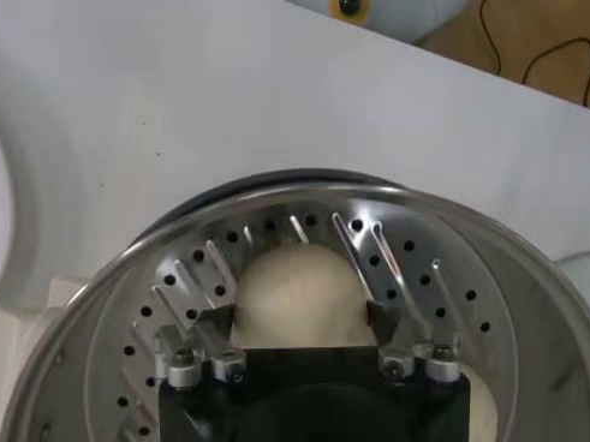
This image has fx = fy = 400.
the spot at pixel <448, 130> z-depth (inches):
15
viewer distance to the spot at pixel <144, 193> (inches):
14
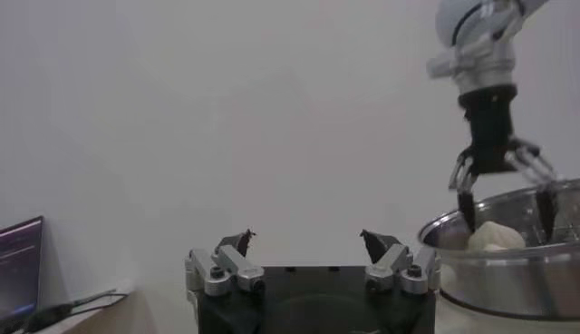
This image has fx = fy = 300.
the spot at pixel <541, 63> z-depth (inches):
28
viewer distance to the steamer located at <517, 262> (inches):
12
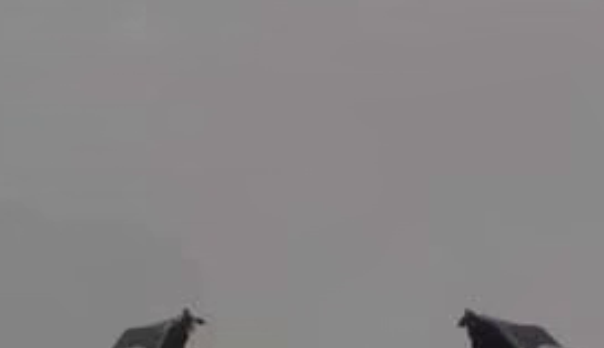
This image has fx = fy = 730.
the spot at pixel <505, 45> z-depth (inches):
27
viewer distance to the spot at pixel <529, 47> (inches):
27
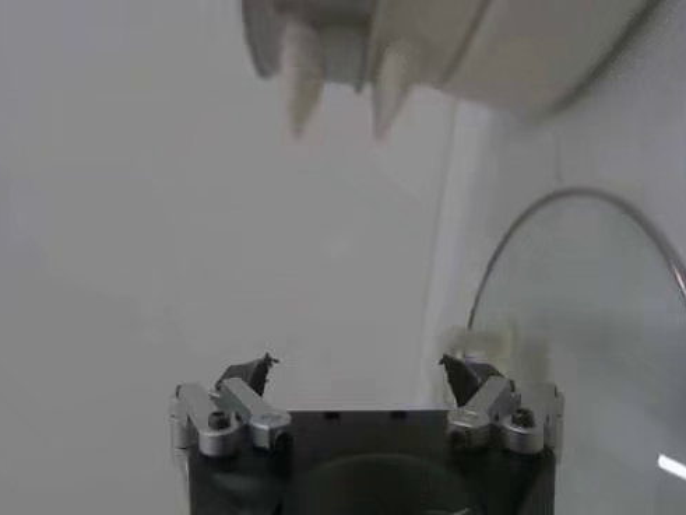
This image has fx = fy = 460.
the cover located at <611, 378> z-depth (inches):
10
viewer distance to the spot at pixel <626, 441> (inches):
9
